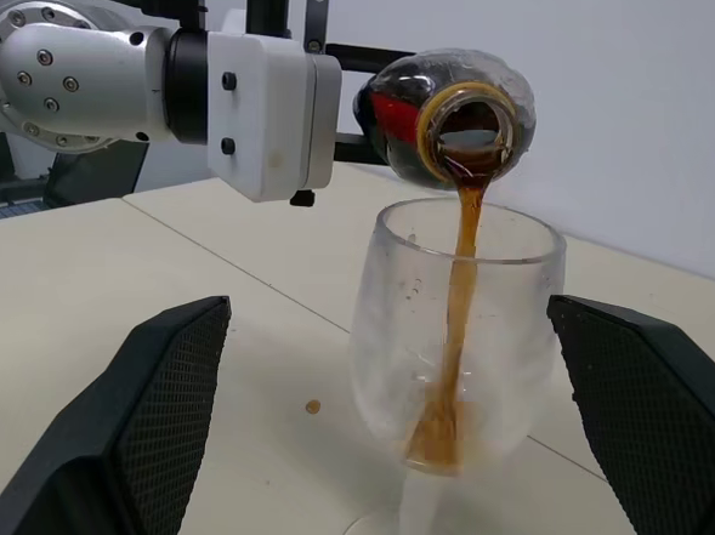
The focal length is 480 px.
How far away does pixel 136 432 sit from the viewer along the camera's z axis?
6.0cm

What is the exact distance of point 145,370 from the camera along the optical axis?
66 millimetres

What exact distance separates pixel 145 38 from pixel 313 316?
11.72 inches

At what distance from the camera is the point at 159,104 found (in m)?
0.194

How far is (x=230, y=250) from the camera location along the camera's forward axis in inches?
22.16

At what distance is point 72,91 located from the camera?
0.186 metres

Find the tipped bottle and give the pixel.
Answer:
(446, 115)

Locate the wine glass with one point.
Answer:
(455, 351)

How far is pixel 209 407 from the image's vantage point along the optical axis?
0.285 feet

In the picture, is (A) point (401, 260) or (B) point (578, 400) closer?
(B) point (578, 400)

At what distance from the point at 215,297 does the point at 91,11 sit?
16.3 cm

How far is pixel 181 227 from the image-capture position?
2.042 feet

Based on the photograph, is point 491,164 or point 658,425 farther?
point 491,164

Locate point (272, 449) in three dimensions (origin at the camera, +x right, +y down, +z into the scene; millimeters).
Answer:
(-53, 115, 300)

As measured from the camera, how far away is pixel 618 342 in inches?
3.18

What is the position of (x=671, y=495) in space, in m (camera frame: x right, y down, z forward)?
(0.043, 0.031, 0.067)

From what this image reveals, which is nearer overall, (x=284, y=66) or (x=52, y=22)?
(x=284, y=66)

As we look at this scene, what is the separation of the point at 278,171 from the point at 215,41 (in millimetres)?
48

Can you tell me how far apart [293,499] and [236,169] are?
0.648 ft

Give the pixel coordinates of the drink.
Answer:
(455, 301)
